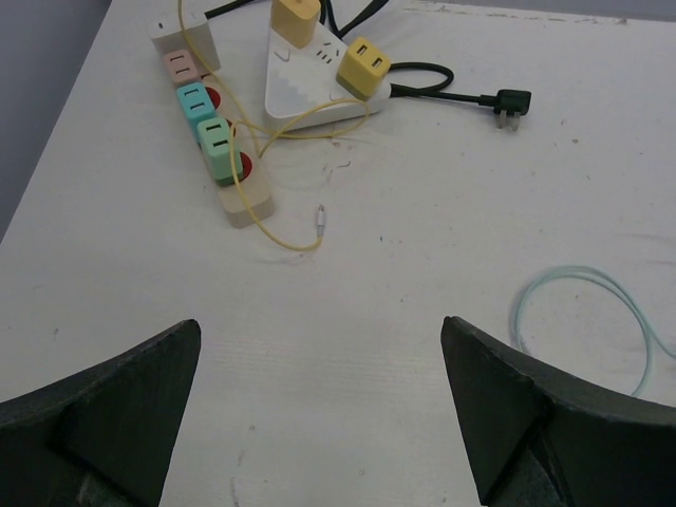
[request] How much further along its pointing direction must the tool tip go to reach the level of the black plug at x=510, y=102?
[reply] 0.320 meters.
[request] Is the black plug at x=510, y=102 left or right of the gripper, and by how much?
[reply] Right 0.183 meters.
[request] Where along the depth axis is the yellow plug at x=364, y=66, counting from the camera?
[reply] 0.372 meters.
[request] Tell me if the yellow plug at x=364, y=66 is further right than the fingers. Answer yes or no.
[reply] Yes.
[request] Tell me the gap between the fingertips and the white power strip at x=301, y=83.
[reply] 0.322 meters.
